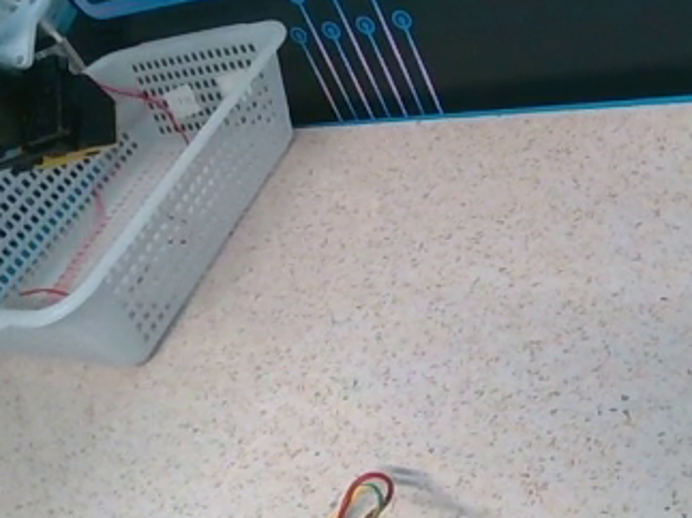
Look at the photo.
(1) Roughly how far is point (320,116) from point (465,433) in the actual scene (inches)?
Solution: 16.5 inches
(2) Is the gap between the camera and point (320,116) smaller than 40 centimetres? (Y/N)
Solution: N
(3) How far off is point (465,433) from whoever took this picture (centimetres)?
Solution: 47.4 centimetres
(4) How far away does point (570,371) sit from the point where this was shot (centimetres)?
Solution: 47.2 centimetres
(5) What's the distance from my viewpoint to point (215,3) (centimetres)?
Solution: 76.2 centimetres
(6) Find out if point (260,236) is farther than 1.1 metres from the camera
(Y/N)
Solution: N
